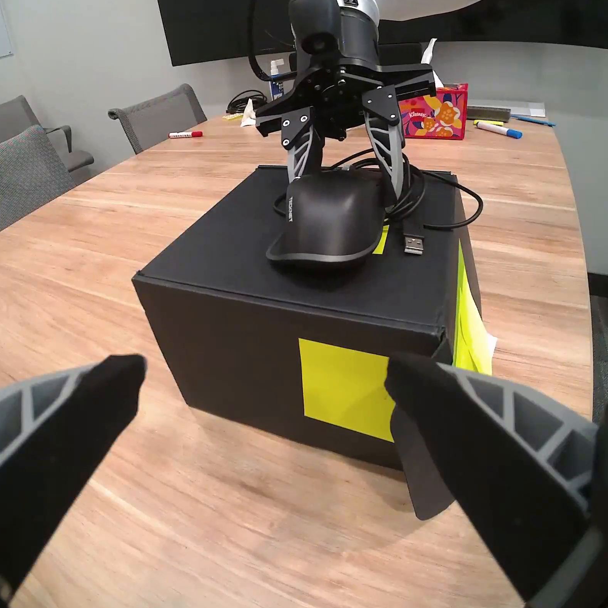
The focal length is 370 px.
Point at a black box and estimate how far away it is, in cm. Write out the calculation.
Location: (228, 314)
Edges: (153, 259), (452, 358)
Size in pixels = √((452 − 153)² + (358 − 259)²) = 315 px
True size ≈ 21.2 cm
Depth = focal length × true size / size in pixels = 370 × 21.2 / 315 = 24.9 cm
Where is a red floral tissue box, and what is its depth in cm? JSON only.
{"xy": [437, 115], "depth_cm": 87.4}
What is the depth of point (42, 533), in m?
0.062
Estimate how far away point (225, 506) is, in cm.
26.8
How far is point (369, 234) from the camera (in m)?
0.234
